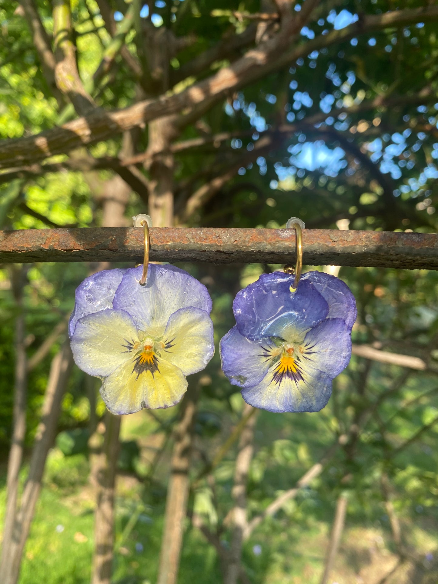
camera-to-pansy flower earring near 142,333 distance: 113 mm.
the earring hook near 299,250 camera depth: 103 mm.
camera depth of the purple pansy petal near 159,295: 113 mm.
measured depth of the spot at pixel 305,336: 114 mm.
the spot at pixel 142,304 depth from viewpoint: 112 mm.
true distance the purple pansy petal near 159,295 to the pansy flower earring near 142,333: 9 mm.
